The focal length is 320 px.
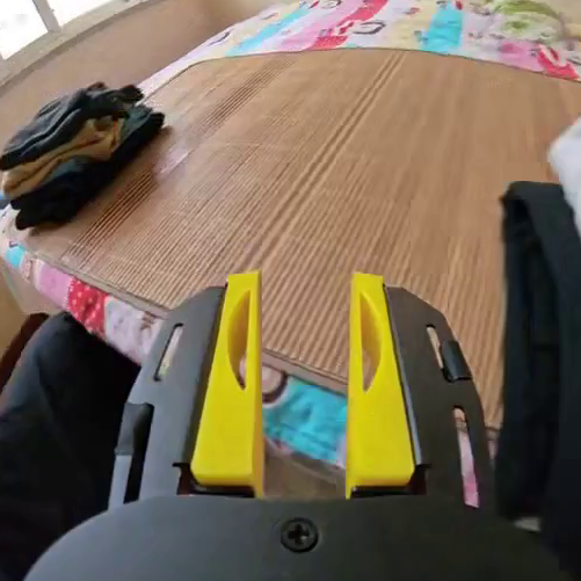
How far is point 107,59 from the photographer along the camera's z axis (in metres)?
1.161

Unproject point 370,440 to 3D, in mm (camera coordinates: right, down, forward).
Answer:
(17, 33, 66)

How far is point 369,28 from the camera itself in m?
0.792

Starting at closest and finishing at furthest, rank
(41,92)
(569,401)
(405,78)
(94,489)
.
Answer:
(569,401) → (94,489) → (405,78) → (41,92)

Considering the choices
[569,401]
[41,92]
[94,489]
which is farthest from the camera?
[41,92]

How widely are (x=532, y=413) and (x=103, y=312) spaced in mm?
482

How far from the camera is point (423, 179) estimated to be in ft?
1.268

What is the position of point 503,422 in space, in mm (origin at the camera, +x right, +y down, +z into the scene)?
(165, 104, 209)

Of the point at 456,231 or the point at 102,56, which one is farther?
the point at 102,56

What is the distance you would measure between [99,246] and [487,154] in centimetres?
60.5

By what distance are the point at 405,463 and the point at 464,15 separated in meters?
1.371

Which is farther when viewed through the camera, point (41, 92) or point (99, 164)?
point (41, 92)

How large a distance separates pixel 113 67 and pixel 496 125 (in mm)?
1620

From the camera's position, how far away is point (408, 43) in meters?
0.673

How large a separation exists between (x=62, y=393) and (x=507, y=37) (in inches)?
51.40

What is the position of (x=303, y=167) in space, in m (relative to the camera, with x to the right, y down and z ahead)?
(0.018, -0.178, 0.452)

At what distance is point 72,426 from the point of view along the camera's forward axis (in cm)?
32.2

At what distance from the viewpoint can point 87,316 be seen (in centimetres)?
41.0

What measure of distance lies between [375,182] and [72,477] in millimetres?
511

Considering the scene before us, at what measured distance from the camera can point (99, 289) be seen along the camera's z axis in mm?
415

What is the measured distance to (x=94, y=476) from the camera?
0.291m

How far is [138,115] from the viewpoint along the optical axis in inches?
24.06

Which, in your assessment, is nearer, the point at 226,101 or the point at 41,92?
the point at 226,101
